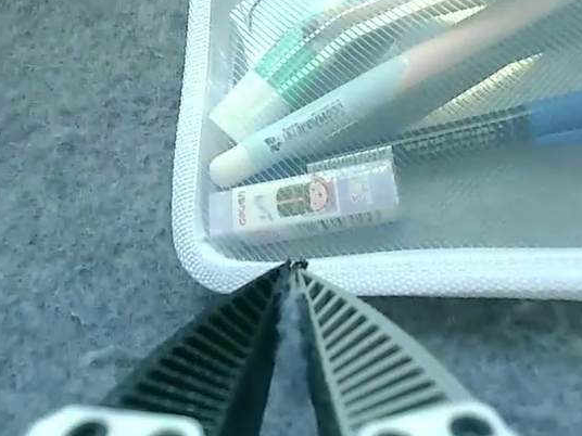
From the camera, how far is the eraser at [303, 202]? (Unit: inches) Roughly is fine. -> 6in from the camera.
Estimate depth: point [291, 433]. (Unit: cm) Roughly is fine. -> 15cm from the camera.
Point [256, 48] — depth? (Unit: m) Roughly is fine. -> The depth is 0.19m.
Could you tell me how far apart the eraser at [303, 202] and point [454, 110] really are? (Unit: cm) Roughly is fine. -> About 6cm, straight-line.
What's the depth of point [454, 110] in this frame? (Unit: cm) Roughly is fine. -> About 16cm.
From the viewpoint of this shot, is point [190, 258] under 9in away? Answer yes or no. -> Yes.
